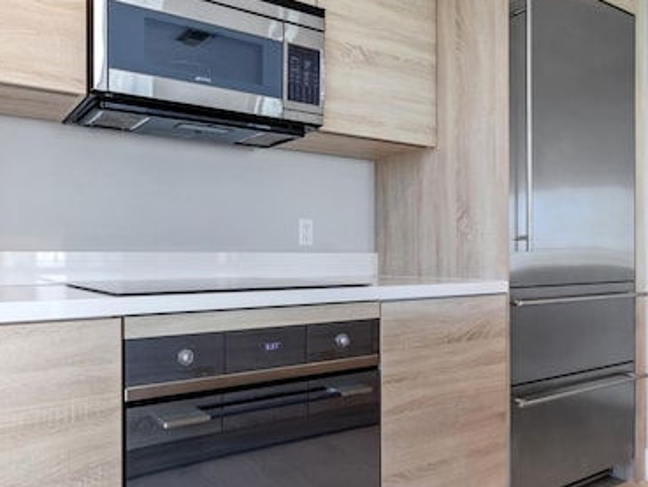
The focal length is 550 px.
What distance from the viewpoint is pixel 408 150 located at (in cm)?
228

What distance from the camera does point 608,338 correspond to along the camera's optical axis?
2.43 m

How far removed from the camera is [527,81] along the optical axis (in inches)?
83.4

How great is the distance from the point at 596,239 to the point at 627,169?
0.38m

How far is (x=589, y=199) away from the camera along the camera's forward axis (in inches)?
92.6

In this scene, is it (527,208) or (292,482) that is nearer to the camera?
(292,482)

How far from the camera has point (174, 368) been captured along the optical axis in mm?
1207

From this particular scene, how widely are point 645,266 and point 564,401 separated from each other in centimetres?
79

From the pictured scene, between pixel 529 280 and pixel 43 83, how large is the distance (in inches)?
67.9

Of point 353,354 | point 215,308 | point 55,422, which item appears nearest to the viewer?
point 55,422

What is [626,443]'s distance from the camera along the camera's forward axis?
2.52 meters

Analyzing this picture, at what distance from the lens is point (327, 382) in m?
1.49

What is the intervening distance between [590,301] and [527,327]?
0.40 metres

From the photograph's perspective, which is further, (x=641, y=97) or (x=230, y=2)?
(x=641, y=97)

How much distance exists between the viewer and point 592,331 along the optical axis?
2355 mm

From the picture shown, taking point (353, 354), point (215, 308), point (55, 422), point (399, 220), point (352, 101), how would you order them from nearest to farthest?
point (55, 422) → point (215, 308) → point (353, 354) → point (352, 101) → point (399, 220)

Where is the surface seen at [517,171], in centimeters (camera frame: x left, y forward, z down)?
(-67, 209, -25)

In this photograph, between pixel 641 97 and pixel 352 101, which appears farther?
pixel 641 97

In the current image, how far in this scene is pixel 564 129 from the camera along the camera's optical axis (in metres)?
2.25

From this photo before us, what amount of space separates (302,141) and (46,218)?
95cm

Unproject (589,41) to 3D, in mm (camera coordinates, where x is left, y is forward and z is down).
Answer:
(-1021, 2365, -795)

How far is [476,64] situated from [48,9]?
4.80 feet

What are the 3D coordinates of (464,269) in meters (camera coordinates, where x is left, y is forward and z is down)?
(-0.50, 2.14, 0.10)
